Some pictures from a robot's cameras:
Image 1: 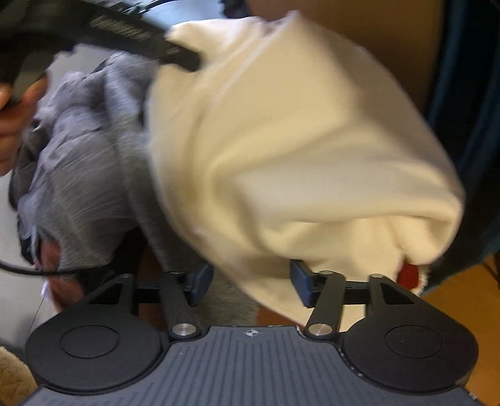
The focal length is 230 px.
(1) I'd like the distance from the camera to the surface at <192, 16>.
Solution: Around 30.0 inches.
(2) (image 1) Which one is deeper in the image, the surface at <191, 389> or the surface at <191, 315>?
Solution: The surface at <191, 315>.
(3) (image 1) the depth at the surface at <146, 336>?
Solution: Around 1.9 inches.
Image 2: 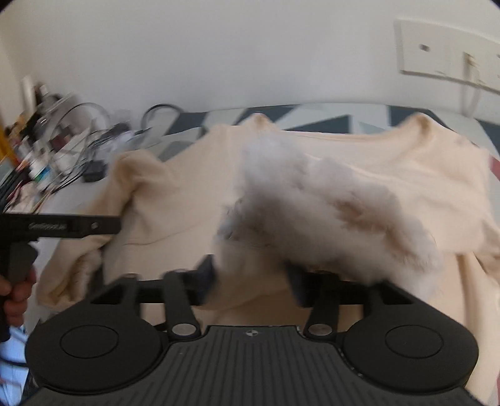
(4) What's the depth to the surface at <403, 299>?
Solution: Around 2.6 inches.
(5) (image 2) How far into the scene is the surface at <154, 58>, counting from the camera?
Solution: Around 16.7 inches.
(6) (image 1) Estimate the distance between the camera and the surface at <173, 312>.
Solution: Around 2.4 inches.
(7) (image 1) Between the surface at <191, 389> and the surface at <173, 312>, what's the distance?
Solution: Around 1.1 inches.
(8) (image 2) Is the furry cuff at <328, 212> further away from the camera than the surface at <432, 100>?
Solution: No.
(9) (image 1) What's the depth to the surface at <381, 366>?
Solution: Around 1.4 inches.
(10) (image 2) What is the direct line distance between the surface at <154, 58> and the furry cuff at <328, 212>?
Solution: Around 21.5 inches.
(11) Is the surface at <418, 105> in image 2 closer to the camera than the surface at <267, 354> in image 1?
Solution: No.
